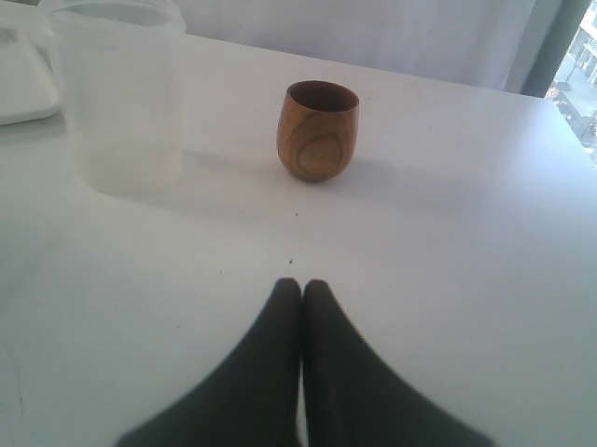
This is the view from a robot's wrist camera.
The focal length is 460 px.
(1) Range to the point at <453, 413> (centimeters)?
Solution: Approximately 26.4 cm.
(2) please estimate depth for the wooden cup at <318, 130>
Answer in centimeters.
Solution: Approximately 38.8 cm.
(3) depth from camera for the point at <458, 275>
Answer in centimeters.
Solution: Approximately 35.8 cm.
